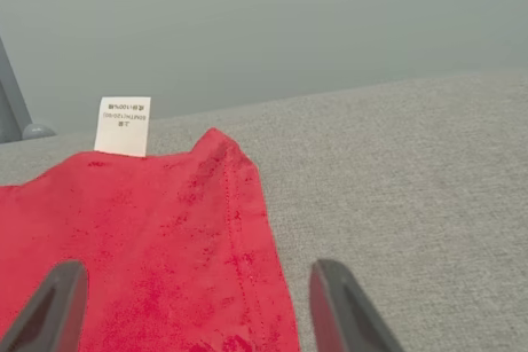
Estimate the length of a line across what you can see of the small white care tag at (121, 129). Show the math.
True size ≈ 3.0 cm
Opposite edges: (119, 154), (124, 96)
Apparent size = √((124 − 119)² + (154 − 96)²) = 58 px
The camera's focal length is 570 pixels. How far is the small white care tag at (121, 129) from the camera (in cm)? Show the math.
Depth = focal length × true size ÷ apparent size = 570 × 3.0 ÷ 58 = 29.5 cm
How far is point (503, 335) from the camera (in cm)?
18.1
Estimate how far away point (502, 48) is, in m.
0.575
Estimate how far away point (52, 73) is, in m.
0.626
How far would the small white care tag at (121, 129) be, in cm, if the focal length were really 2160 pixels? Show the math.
Depth = focal length × true size ÷ apparent size = 2160 × 3.0 ÷ 58 = 111.7 cm
